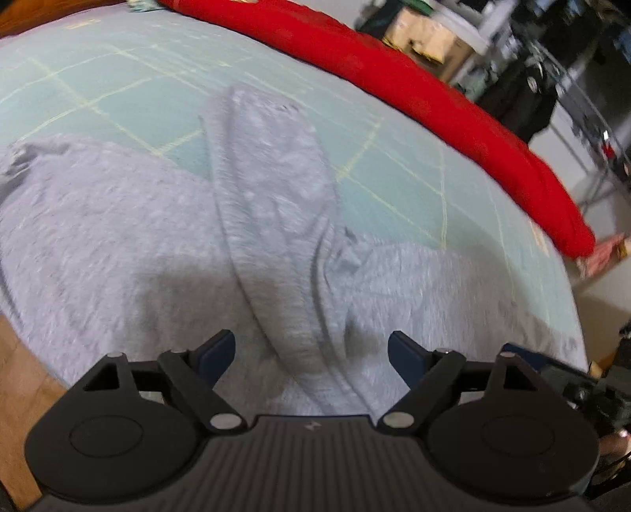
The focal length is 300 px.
Depth of the point at (525,180) from the viewer?
A: 41.5 inches
B: 68.6 inches
C: 113.5 inches
D: 25.1 inches
-> D
Which is more close to camera, the grey sweatshirt at pixel (117,244) or the pale green checked sheet at pixel (98,91)?
A: the pale green checked sheet
B: the grey sweatshirt
-> B
Find how much deeper the point at (364,56) is than the point at (354,186) in this image.
A: 9.7 inches
B: 5.1 inches
-> A
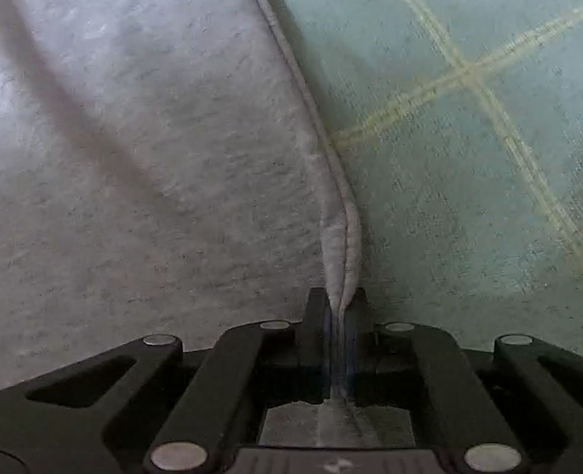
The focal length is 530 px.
Depth of the teal checked bedsheet at pixel (499,11) from the viewer?
A: 33.1 inches
B: 7.0 inches
C: 15.2 inches
D: 3.2 inches
-> B
Which is more close to camera, the grey sweatpants at pixel (107,118) or the point at (384,297)?
A: the point at (384,297)
B: the grey sweatpants at pixel (107,118)
-> A
Find how much deeper the point at (458,290) is than the point at (187,407) in this image.
A: 2.8 inches
B: 1.4 inches
-> A
